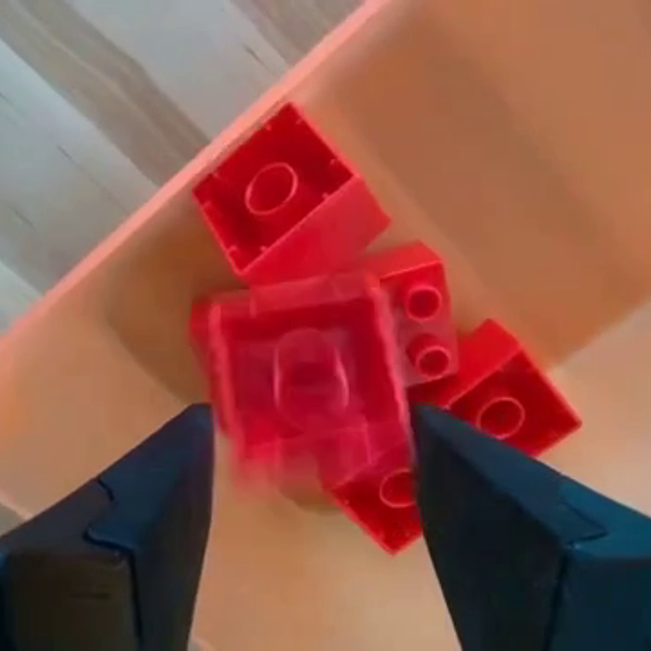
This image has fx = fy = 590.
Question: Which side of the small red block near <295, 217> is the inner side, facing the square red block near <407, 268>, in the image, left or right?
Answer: right

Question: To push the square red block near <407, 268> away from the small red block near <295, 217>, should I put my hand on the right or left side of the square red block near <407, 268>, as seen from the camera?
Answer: left

